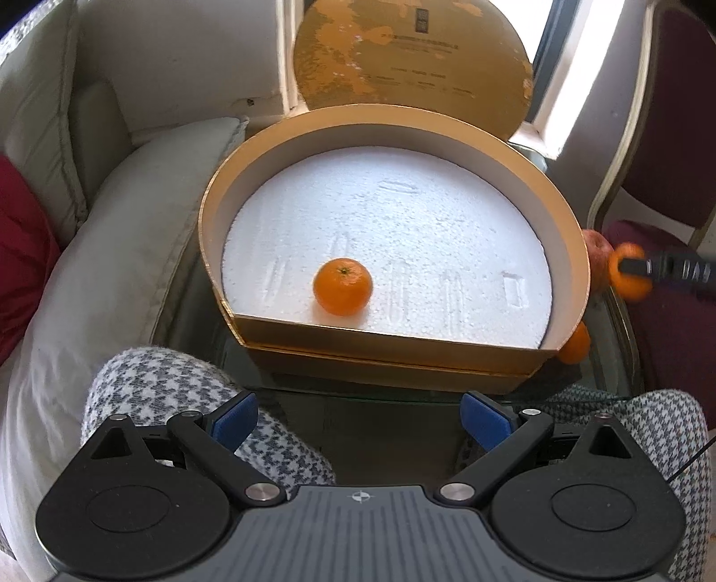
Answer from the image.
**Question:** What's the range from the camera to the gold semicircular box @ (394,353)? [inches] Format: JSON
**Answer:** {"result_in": 8.9}

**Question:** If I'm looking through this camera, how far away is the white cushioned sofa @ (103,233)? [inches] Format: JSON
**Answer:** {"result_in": 12.2}

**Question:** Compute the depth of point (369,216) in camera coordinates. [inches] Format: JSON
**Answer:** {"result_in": 13.9}

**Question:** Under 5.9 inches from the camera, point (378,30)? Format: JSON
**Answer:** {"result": false}

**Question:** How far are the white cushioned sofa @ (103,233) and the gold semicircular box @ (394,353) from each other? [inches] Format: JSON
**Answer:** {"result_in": 14.5}

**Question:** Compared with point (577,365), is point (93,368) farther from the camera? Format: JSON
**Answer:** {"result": false}

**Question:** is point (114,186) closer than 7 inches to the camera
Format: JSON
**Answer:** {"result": false}

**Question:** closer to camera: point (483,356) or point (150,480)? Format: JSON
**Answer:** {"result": "point (150,480)"}

